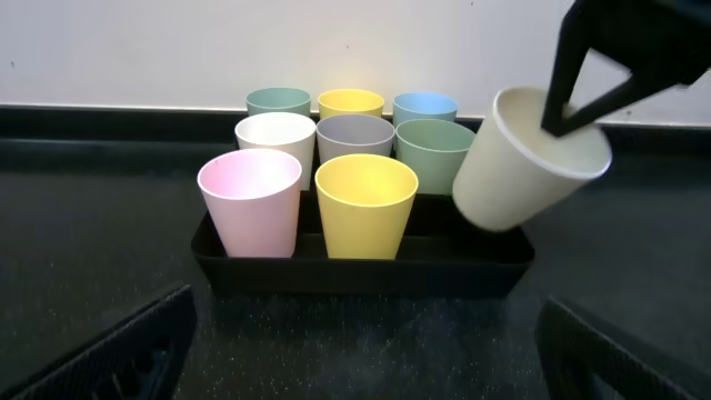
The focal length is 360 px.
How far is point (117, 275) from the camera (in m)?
0.291
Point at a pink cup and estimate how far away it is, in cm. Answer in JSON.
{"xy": [250, 200], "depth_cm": 24.2}
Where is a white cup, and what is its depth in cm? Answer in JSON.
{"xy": [531, 159], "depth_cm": 19.5}
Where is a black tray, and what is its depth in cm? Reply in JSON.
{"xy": [367, 272], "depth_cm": 26.4}
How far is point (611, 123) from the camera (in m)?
0.479
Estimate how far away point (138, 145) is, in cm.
47.4
